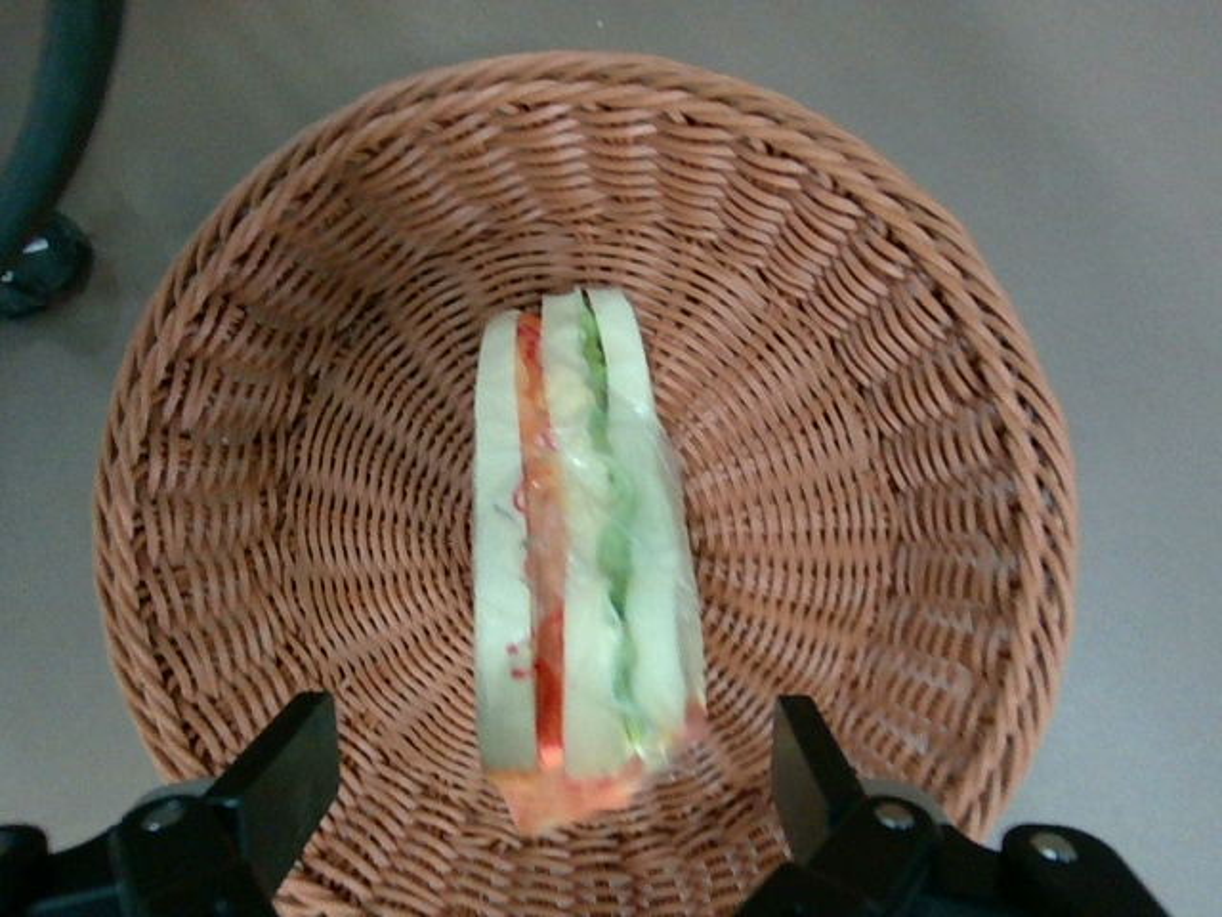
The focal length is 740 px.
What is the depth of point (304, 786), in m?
0.133
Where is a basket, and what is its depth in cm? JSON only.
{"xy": [860, 480], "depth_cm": 24.8}
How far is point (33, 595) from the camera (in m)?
0.293
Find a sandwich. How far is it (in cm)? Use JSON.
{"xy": [573, 554], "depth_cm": 16.4}
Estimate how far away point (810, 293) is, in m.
0.240
